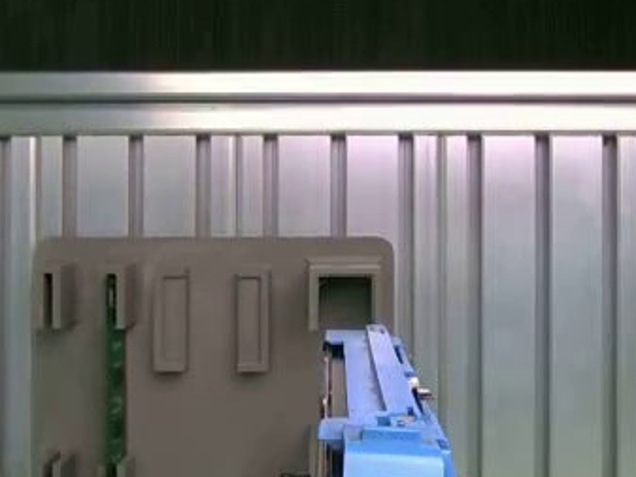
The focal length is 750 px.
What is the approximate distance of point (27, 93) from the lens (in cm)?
43.7

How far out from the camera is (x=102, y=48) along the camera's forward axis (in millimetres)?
1251

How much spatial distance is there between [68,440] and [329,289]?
0.577ft

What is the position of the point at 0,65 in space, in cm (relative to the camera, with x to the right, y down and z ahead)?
(-54.1, -29.6, 126.2)

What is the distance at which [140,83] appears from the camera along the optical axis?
0.43 meters

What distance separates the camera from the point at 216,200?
438mm

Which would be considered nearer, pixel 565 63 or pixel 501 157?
pixel 501 157

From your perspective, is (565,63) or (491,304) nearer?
(491,304)

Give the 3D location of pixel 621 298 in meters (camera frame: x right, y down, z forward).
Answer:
(0.178, 0.035, 0.437)

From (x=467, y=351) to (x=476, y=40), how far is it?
2.964 ft

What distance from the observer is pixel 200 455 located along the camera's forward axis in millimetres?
436

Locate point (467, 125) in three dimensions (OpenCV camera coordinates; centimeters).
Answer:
(8.7, -6.6, 43.3)

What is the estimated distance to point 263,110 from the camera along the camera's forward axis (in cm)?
43.5

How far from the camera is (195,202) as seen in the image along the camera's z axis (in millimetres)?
439

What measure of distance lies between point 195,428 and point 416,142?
0.21 m

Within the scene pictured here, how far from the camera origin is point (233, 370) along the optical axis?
1.418 feet

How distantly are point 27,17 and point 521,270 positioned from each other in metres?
1.09

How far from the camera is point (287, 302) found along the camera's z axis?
0.43 metres

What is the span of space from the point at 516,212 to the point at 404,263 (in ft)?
0.24

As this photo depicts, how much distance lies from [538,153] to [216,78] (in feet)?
0.64

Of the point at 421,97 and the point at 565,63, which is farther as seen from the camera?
the point at 565,63
